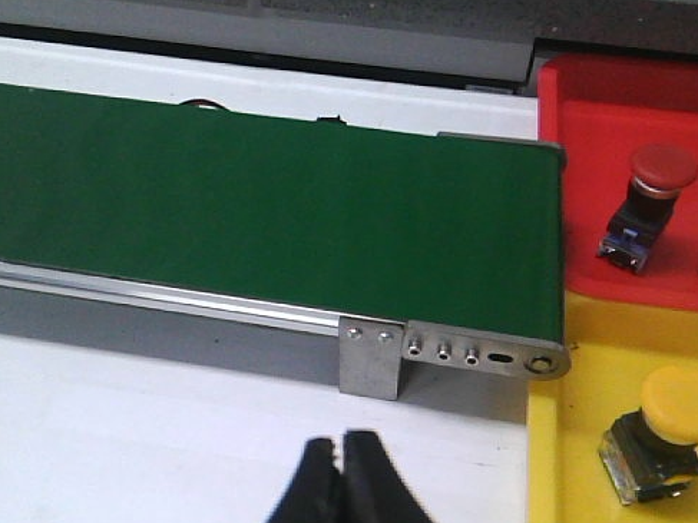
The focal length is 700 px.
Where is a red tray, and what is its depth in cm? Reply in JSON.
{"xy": [605, 105], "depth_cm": 57.2}
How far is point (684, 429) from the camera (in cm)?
30.4
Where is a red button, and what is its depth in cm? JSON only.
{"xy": [665, 166], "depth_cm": 40.8}
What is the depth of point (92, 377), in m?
0.413
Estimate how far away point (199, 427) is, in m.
0.391
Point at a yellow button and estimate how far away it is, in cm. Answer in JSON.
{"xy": [685, 406], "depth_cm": 30.9}
